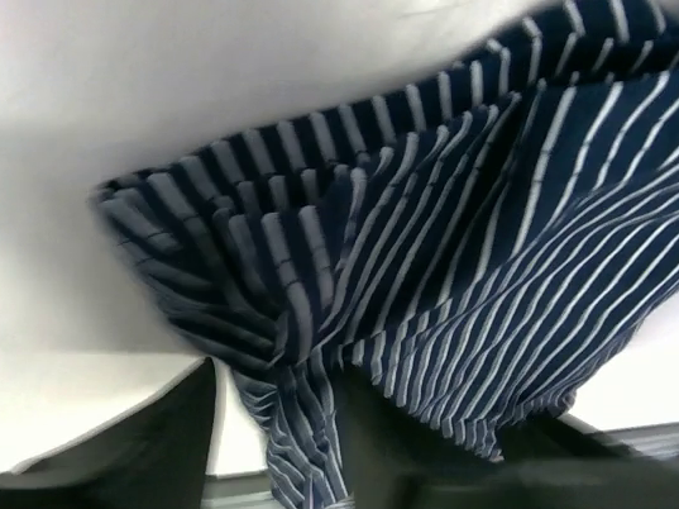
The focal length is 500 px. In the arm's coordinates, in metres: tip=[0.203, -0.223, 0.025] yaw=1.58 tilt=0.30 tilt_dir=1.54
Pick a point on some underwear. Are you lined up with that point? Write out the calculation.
Underwear: at (464, 252)
Spot straight below the gripper: (280, 366)
Offset right in the picture: about 0.047 m
Offset up in the picture: about 0.038 m
Picture right, in the arm's axes = (cos(yaw), sin(yaw)) = (cos(1.58), sin(1.58)) = (-0.009, 1.000)
Picture up, in the arm's axes = (-sin(yaw), cos(yaw)) = (-1.000, -0.009)
Move = offset right * picture right + offset up * picture up = 0.047 * (-0.009, 1.000) + 0.038 * (-1.000, -0.009) = (-0.038, 0.047) m
Target = tip + move = (0.203, -0.223) + (-0.038, 0.047) = (0.165, -0.176) m
Distance to move = sqrt((-0.038)^2 + 0.047^2) = 0.060 m
Lined up (within 0.02 m)? 0.060 >= 0.02, so no
